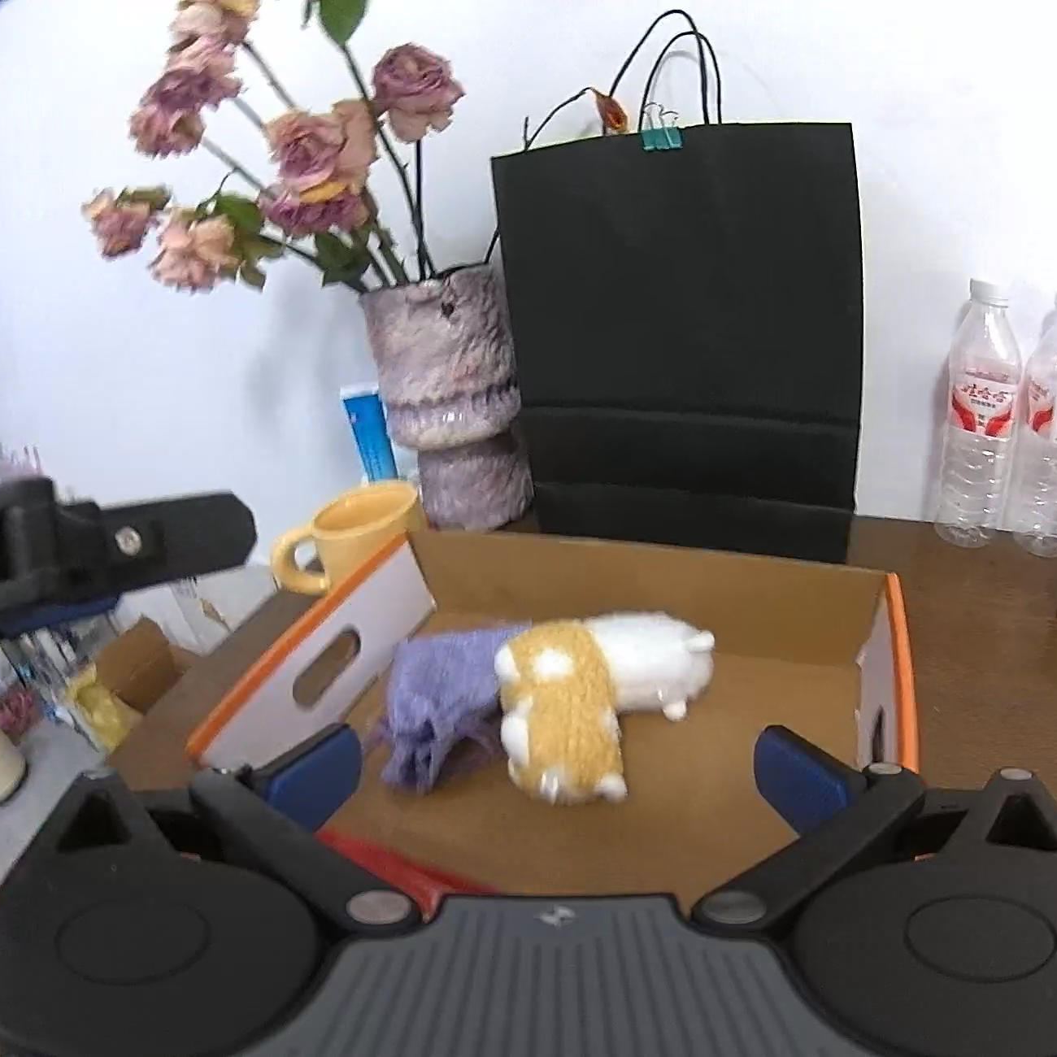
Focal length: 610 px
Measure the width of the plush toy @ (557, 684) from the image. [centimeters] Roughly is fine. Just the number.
6
